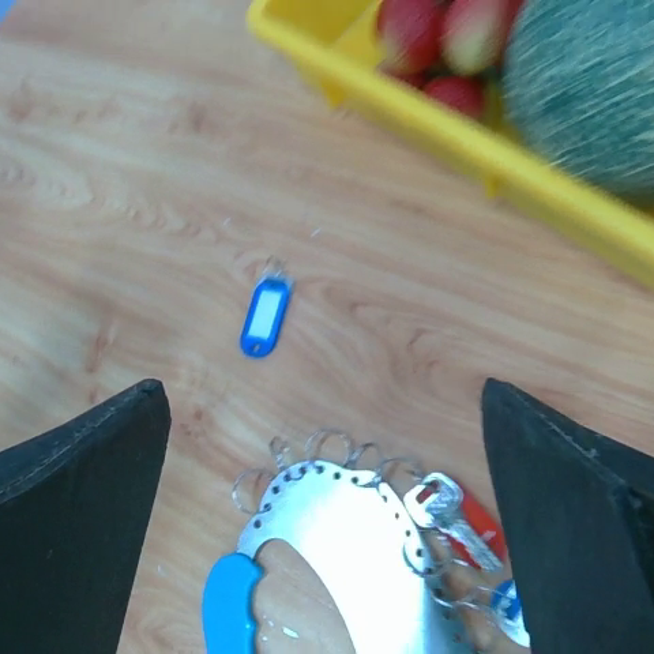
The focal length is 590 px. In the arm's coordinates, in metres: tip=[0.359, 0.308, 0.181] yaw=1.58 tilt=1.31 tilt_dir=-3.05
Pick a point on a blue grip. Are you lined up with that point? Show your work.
Blue grip: at (225, 612)
Going straight down, the gripper lands at: (416, 486)
Gap right in the image ≈ -0.100 m
Gap up in the image ≈ -0.057 m
Image right, in the arm's axes = (cos(yaw), sin(yaw)) = (cos(1.58), sin(1.58)) = (-0.009, 1.000)
Image up, in the arm's axes = (-sin(yaw), cos(yaw)) = (-1.000, -0.009)
Move = gap right · image right + gap up · image up = -0.100 · (-0.009, 1.000) + (-0.057) · (-1.000, -0.009) = (0.058, -0.099) m
New position = tip + move = (0.359, 0.308) + (0.058, -0.099) = (0.417, 0.209) m
Distance to move = √(0.058² + (-0.099)²) = 0.115 m
Lined up (within 0.02 m)? 0.115 ≥ 0.02, so no
